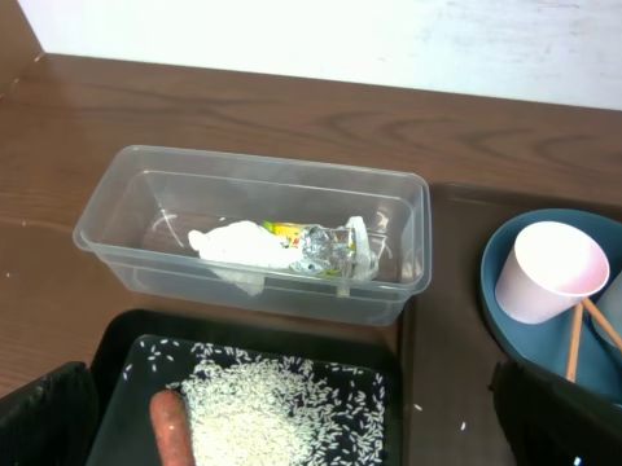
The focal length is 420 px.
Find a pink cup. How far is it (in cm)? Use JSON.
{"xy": [555, 271], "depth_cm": 38.9}
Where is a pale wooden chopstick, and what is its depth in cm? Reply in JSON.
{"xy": [575, 354], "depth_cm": 38.3}
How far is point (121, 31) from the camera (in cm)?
67.1
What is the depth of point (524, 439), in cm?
8.6
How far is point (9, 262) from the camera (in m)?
0.48
